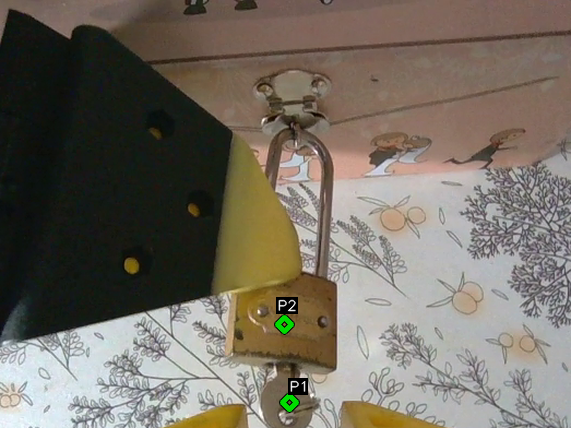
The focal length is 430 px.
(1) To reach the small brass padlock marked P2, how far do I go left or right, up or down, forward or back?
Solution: left by 2 millimetres, then up by 10 millimetres, then forward by 24 millimetres
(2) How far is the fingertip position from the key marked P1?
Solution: 14 millimetres
